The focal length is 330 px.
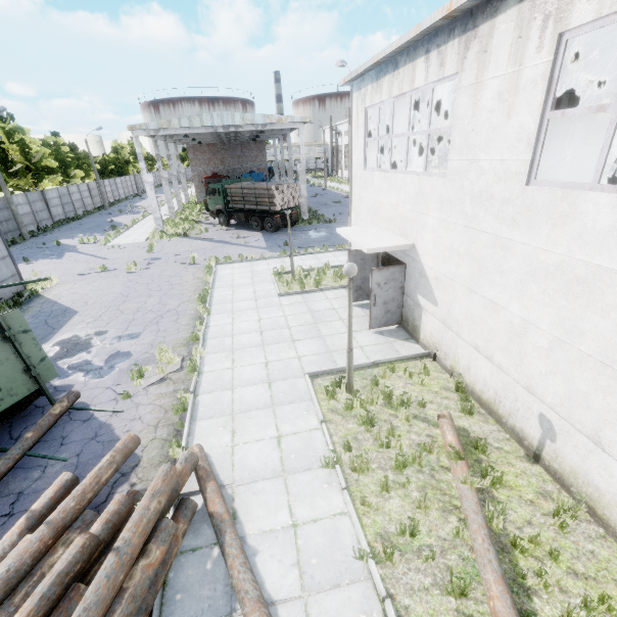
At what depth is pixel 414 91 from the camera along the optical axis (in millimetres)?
8858

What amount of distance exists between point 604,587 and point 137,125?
32000 mm

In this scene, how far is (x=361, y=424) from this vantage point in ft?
24.3

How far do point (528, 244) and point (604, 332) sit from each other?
1.88 meters

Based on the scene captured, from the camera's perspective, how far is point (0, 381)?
24.9 feet

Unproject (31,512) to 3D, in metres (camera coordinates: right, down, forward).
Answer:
(-4.48, 3.29, 5.22)

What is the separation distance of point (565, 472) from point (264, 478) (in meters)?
5.43

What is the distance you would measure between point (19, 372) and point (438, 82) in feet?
40.2

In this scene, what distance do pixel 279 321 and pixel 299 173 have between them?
2082cm

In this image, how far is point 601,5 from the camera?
14.1 ft

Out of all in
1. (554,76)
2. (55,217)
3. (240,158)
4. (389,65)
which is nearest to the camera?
(554,76)

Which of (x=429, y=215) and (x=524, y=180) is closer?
(x=524, y=180)

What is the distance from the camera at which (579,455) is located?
5.40 meters

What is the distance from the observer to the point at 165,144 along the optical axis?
37143mm

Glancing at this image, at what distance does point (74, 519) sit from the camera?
16.7 feet

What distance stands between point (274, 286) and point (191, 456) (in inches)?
406

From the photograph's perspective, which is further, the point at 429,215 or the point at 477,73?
the point at 429,215

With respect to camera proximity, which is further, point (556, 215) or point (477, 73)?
point (477, 73)

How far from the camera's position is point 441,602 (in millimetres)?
4433

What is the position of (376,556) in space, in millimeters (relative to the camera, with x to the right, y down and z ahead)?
(998, 3643, 4756)

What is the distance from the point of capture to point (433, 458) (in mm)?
6498

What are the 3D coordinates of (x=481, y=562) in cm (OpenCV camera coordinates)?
(247, 362, 461)

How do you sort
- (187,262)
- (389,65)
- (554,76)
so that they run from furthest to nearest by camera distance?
(187,262), (389,65), (554,76)
